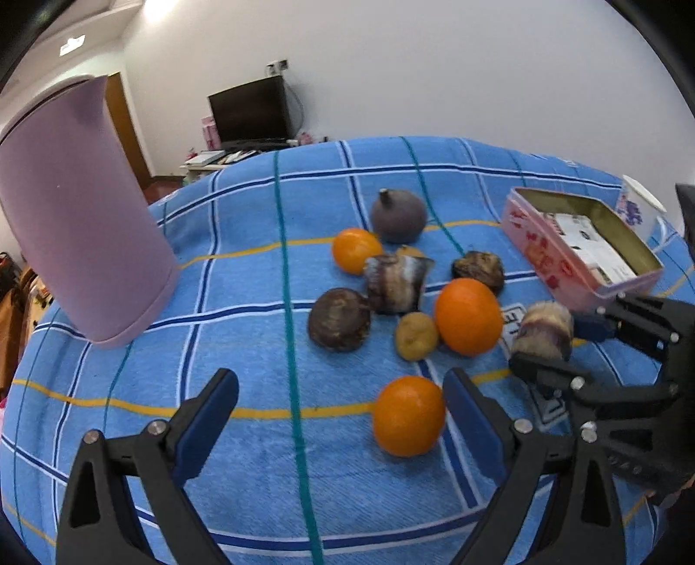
With depth measured from the camera, does `depth(the dark round fruit seen at (339, 322)) < depth(the orange seen at (408, 413))` hold?
Answer: no
If they were exactly equal in size, which would fill more of the frame: the dark round fruit seen at (339, 322) or the orange seen at (408, 413)?
Answer: the orange
